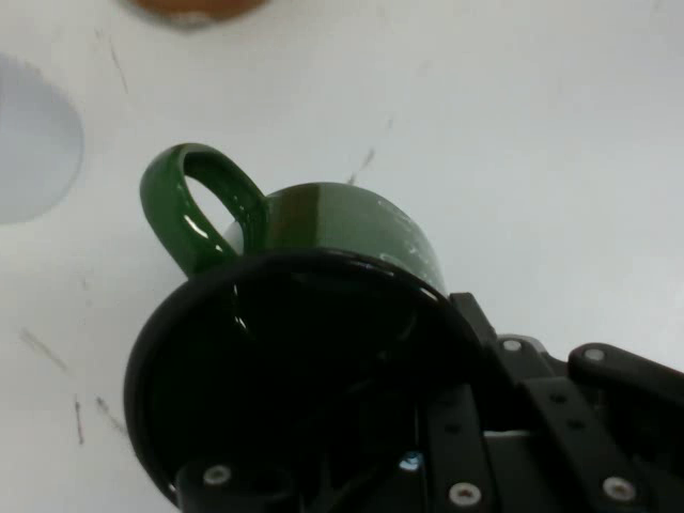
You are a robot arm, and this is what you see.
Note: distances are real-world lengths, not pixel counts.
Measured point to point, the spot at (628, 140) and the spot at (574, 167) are 3.5 centimeters apart.
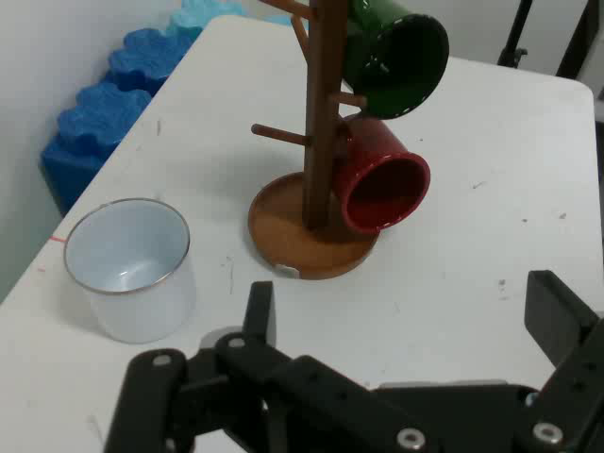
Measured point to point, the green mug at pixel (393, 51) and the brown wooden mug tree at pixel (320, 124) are 9.2 centimeters apart.
